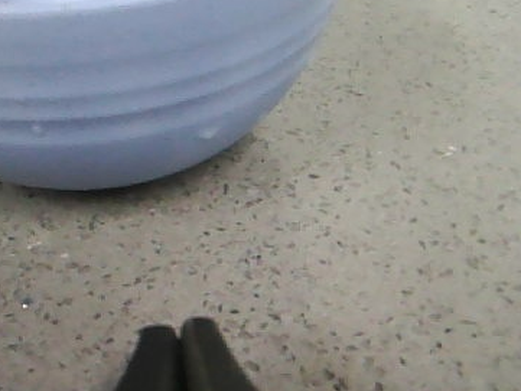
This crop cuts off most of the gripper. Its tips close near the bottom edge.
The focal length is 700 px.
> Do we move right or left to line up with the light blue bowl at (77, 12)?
Left.
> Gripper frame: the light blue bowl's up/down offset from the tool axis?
0.055 metres up.
